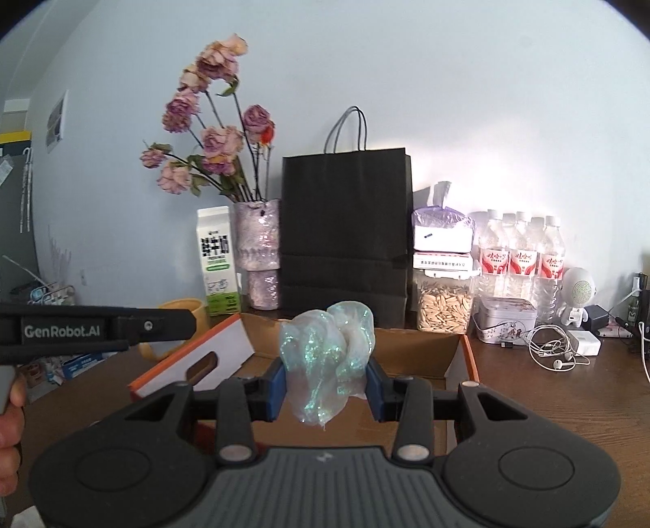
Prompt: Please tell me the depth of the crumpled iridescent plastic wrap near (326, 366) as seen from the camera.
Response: About 12.4 cm.

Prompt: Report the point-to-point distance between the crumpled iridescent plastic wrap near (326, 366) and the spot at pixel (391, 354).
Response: About 28.7 cm.

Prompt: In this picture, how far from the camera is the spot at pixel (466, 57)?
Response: About 43.4 cm.

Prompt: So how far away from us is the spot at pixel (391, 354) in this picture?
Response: About 39.2 cm.

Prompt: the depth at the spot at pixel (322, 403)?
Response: About 12.7 cm.

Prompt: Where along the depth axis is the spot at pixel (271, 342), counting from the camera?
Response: About 44.8 cm.

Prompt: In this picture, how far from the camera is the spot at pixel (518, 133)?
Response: About 45.2 cm.

